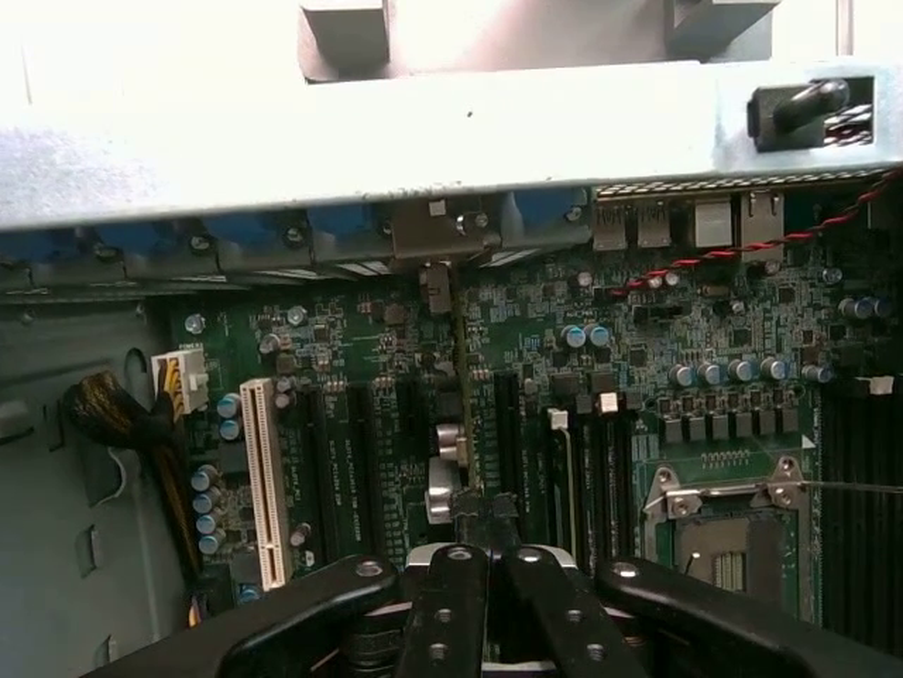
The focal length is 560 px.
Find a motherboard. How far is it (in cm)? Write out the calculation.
Pixel: (641, 408)
Edges: (188, 444), (821, 403)
Size in the image = sqrt((821 - 188)**2 + (444 - 403)**2) = 634 px
Actual size ~ 27.5 cm
Depth = focal length * actual size / size in the image = 560 * 27.5 / 634 = 24.3 cm
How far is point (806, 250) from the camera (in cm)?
23.7
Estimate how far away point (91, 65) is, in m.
0.234
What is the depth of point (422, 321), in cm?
23.2
